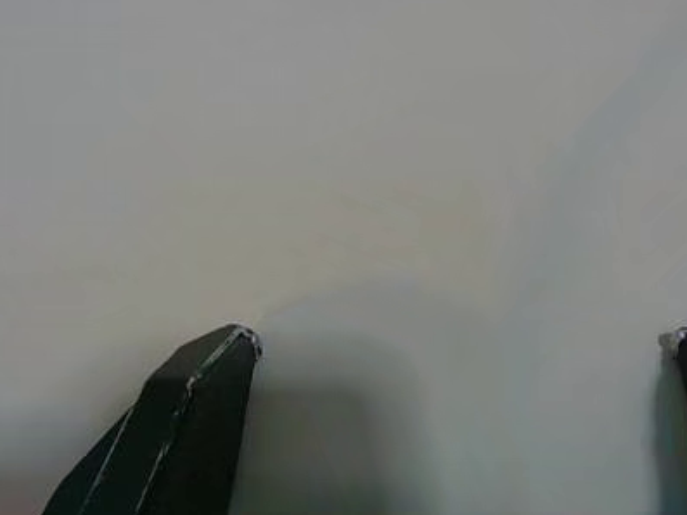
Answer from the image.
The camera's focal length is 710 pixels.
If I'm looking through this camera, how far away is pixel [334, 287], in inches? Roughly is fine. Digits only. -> 4
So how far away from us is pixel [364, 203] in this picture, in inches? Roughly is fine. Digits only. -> 5
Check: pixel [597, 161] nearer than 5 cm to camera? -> No
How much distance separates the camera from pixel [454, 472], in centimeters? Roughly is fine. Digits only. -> 10
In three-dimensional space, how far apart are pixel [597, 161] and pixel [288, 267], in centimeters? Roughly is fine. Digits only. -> 5
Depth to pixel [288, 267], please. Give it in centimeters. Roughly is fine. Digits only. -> 12
